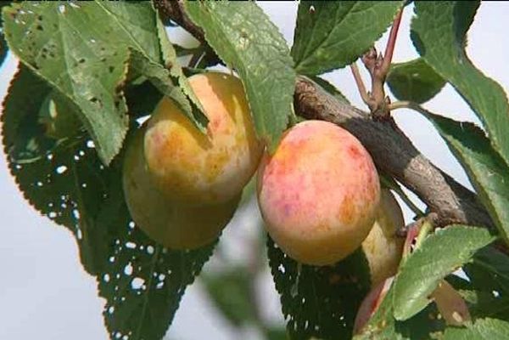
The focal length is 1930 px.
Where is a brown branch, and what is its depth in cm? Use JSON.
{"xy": [394, 155], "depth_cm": 50.9}
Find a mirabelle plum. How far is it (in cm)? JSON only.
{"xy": [318, 192], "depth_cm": 48.7}
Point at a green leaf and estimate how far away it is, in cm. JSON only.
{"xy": [181, 81], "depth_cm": 48.6}
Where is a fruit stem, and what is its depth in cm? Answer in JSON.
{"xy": [402, 195], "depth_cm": 52.1}
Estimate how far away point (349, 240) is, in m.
0.491
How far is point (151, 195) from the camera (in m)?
0.515
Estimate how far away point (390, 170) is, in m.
0.512
